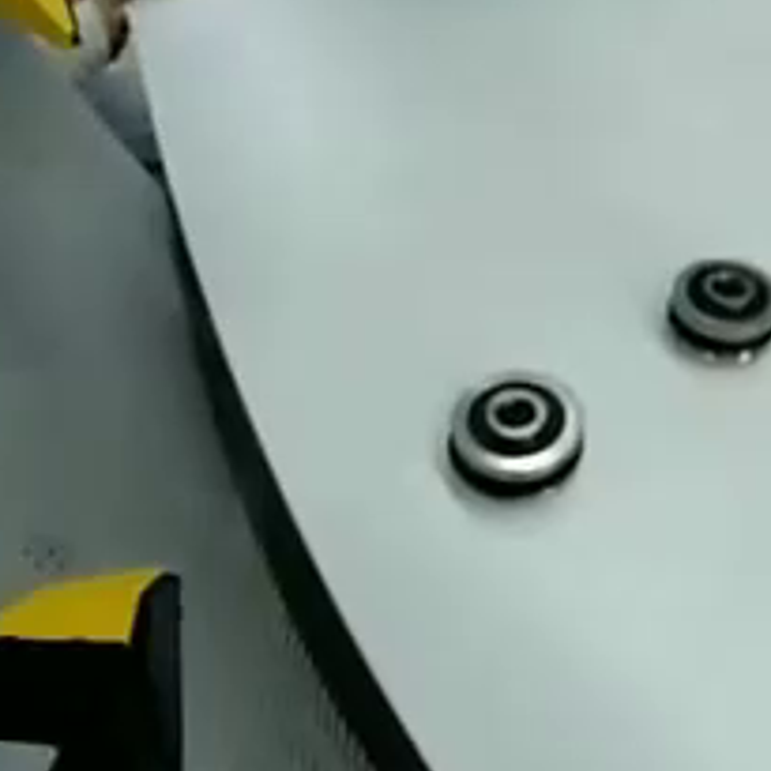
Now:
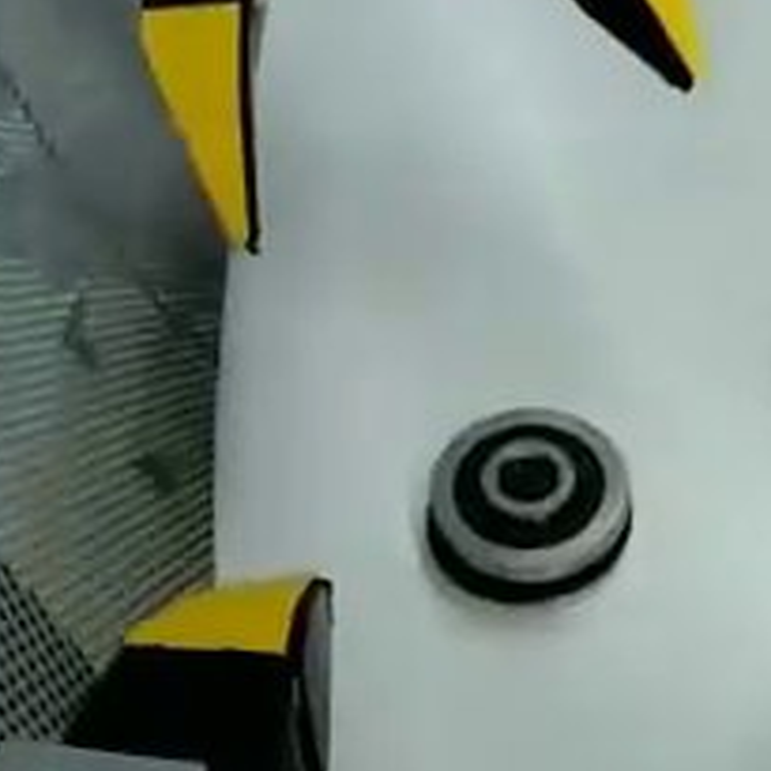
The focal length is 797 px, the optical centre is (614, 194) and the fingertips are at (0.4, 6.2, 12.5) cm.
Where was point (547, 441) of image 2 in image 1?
[523, 390]
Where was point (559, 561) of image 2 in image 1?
[546, 463]
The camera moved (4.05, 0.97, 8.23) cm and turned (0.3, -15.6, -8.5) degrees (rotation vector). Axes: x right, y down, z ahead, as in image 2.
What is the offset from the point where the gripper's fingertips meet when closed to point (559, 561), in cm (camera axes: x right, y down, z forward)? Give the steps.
Match in image 1: (546, 463)
Lens distortion: large, but it mostly cancels out here
Without the rotation = (546, 463) rotated by (-0.3, 15.6, 8.5) degrees = (724, 473)
Disparity in x = 724 - 559 = 165 px
Pixels from centre = 724 - 614 = 110 px
Depth = (focal length * move right - pixels from centre * move ahead) / disparity = (797 * 4.05 - 110 * 8.23) / 165 = (3227.85 - 905.3) / 165 = 2322.55 / 165 = 14.1 cm
Right of the camera: about -1.1 cm
Down from the camera: about 7.0 cm
Offset = (right, down, depth) - fingertips = (-1.1, 7.0, 14.1) - (0.4, 6.2, 12.5) = (-1.5, 0.8, 1.6) cm
Would closing now pinch that exact spot? no
